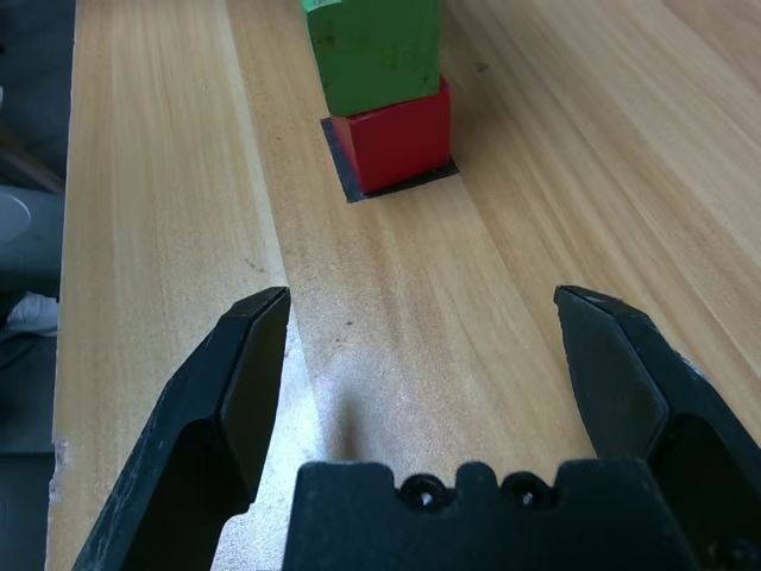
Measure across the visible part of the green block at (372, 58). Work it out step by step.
True size ≈ 4.0 cm
Edge pixels: (315, 58), (438, 58)
Size in the image = 438 − 315 = 123 px
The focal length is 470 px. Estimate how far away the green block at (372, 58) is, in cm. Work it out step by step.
Distance from the camera = focal length × true size ÷ size in the image = 470 × 4.0 ÷ 123 = 15.3 cm
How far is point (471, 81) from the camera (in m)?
0.225
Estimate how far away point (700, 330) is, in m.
0.155
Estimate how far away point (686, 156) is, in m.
0.191
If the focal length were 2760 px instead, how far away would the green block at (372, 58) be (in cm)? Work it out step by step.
Distance from the camera = focal length × true size ÷ size in the image = 2760 × 4.0 ÷ 123 = 89.8 cm
